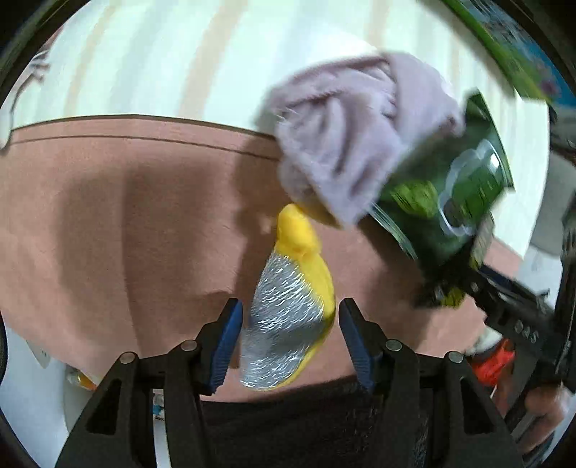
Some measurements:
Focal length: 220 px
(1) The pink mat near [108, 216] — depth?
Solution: roughly 9.6 cm
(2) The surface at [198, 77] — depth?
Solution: roughly 8.0 cm
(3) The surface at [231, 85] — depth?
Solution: roughly 8.6 cm
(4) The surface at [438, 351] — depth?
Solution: roughly 25.9 cm
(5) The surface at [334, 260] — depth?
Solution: roughly 14.1 cm
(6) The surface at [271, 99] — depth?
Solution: roughly 9.3 cm
